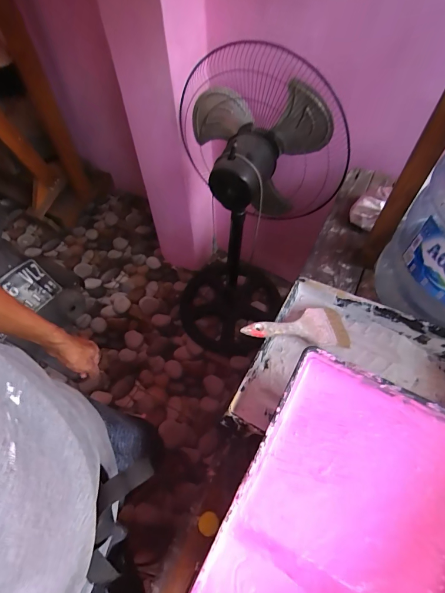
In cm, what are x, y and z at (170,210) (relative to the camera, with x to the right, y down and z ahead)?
(-21.8, -36.2, 139.2)

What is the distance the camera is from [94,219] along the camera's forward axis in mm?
1893

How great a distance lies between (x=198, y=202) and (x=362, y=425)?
1000 millimetres

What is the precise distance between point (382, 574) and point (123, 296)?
140.7 cm

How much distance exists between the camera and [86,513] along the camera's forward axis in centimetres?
30.6

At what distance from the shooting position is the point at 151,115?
1000 mm

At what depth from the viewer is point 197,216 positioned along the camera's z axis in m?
1.315

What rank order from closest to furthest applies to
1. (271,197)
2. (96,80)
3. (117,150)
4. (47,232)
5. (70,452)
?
(70,452) < (271,197) < (96,80) < (117,150) < (47,232)

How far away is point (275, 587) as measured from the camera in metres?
0.415

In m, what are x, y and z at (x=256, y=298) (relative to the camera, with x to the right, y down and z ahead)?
(0.165, 0.010, 1.600)

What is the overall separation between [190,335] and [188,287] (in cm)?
25.4

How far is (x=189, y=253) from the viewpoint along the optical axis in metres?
1.561

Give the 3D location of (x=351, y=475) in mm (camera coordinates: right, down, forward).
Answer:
(166, 230, 424)

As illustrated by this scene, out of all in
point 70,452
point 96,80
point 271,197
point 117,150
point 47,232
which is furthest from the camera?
point 47,232

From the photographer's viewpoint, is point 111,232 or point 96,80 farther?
point 111,232

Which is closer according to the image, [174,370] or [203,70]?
[203,70]

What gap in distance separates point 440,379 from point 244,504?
395mm

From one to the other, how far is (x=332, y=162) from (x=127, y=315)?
1.081 metres

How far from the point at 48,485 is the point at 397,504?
1.313 feet

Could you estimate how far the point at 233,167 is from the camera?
2.639 feet

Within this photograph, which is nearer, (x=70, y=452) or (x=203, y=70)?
(x=70, y=452)

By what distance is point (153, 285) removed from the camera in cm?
161.8

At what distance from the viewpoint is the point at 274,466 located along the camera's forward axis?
1.438ft
